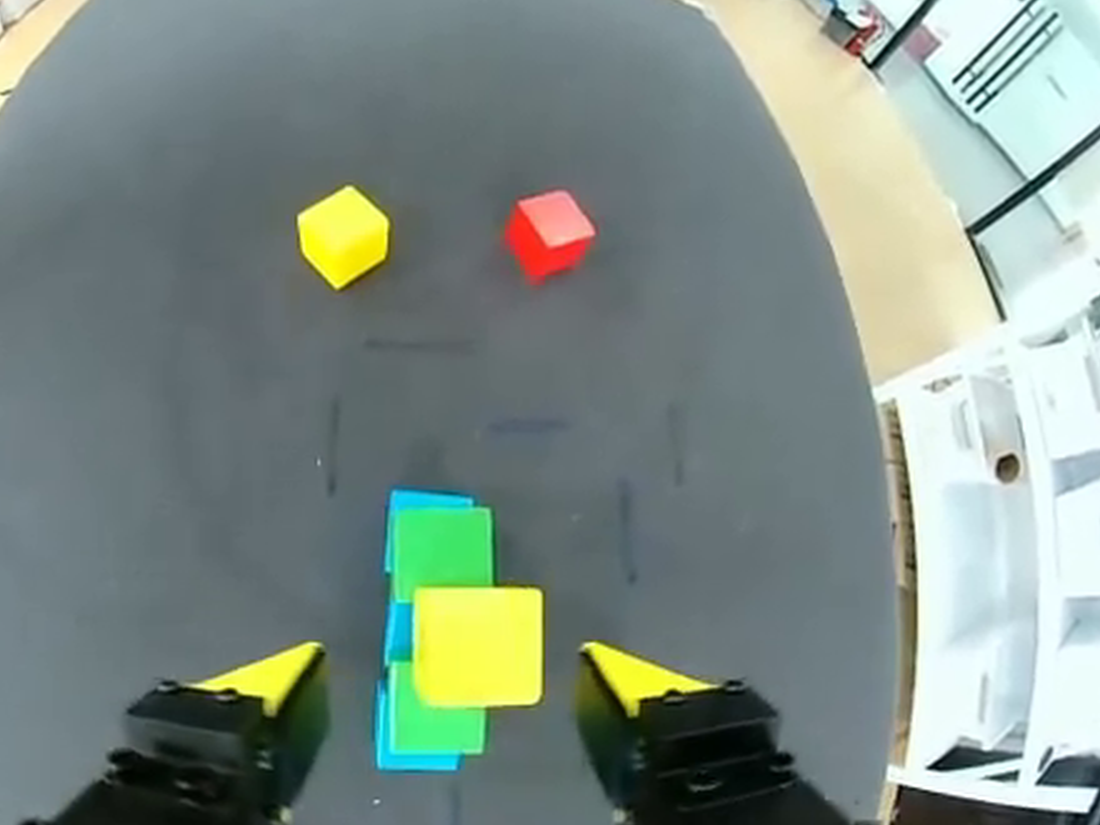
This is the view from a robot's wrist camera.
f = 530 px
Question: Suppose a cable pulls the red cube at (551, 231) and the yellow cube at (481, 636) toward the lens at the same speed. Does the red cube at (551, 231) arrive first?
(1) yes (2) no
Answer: 2

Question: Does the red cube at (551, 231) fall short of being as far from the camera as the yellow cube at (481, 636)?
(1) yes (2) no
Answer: 2

